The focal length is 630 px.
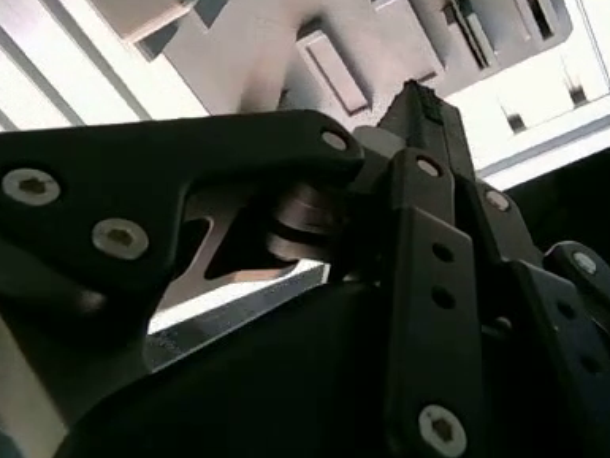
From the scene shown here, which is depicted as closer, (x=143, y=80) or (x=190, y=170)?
(x=190, y=170)

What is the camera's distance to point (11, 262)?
0.076 meters

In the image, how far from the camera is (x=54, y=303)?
0.077 meters

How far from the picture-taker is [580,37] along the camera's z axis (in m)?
0.329

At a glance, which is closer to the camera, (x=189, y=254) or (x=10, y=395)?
(x=10, y=395)

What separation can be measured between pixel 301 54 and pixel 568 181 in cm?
113.0

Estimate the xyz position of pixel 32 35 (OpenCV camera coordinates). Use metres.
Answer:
(-0.154, -0.110, 0.366)

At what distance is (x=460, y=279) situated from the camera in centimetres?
9.1

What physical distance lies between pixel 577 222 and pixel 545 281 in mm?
1231

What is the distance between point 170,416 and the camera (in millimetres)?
66

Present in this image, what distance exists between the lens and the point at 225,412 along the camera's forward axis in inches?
2.69

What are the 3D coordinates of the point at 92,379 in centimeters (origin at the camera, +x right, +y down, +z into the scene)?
(-2.4, 1.7, 7.6)

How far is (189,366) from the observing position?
0.236ft

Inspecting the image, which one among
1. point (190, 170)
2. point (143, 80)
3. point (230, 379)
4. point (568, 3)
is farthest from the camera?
point (143, 80)

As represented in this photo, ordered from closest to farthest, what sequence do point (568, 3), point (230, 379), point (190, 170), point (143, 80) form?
1. point (230, 379)
2. point (190, 170)
3. point (568, 3)
4. point (143, 80)

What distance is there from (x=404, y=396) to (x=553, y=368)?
2.6 cm

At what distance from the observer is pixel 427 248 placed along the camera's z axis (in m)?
0.094

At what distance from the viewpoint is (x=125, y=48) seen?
0.364 meters

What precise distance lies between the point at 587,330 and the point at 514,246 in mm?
25

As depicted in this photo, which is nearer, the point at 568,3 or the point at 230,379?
the point at 230,379

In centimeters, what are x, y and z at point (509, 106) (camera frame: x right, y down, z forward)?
(12.3, -7.3, 36.3)

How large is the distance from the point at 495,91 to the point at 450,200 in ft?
0.880

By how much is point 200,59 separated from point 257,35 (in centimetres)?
3.7
